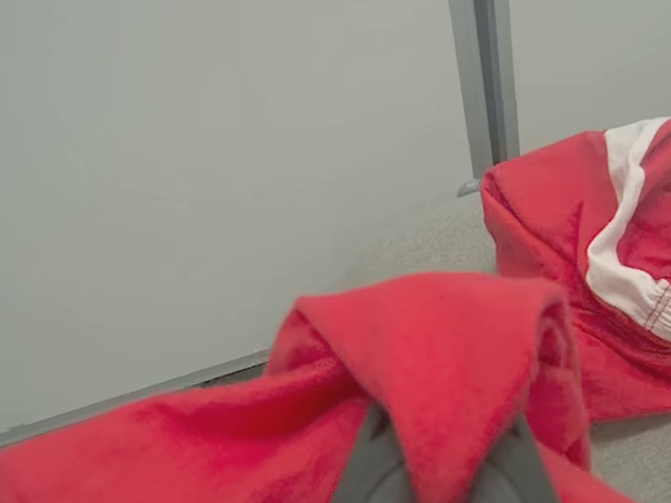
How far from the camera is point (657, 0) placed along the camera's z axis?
769 millimetres

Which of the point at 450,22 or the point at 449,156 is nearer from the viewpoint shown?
the point at 450,22

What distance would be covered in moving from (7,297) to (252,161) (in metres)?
0.331

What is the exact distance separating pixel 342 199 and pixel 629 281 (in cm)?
58.6

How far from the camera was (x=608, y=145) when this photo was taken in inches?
12.54

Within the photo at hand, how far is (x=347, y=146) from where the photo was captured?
796 millimetres

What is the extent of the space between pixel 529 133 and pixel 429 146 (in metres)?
0.142

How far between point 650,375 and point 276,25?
1.908 feet

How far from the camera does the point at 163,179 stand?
0.778 meters

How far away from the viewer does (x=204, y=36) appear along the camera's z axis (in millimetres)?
715

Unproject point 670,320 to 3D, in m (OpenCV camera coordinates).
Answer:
(0.144, 0.030, 0.253)

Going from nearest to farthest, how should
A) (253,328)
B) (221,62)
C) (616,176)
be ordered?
(616,176) → (221,62) → (253,328)

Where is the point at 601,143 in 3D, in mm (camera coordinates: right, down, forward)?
(146, -60, 332)

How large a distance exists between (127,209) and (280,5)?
0.962 feet

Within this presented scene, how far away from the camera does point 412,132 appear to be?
802mm

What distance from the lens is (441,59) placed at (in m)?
0.767

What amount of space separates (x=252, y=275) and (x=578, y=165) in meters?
0.581

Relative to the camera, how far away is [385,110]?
78.4 centimetres

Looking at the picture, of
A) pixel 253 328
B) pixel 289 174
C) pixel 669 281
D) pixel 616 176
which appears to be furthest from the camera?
pixel 253 328

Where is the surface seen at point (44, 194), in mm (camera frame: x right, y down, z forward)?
(-318, -62, 762)

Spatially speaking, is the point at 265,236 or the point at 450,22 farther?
the point at 265,236

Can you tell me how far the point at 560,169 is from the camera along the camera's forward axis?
1.109ft

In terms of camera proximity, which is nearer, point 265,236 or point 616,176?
point 616,176
